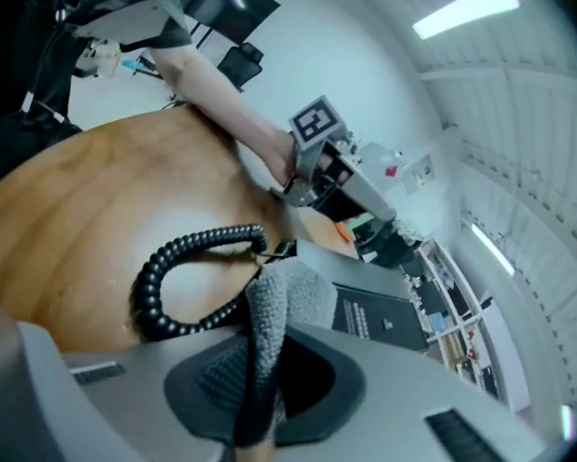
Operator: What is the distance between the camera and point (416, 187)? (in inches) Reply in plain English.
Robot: It's roughly 93.6 inches from the lens.
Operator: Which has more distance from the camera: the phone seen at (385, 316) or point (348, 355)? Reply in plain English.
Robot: the phone seen at (385, 316)
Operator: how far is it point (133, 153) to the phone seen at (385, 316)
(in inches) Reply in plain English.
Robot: ~11.4 inches
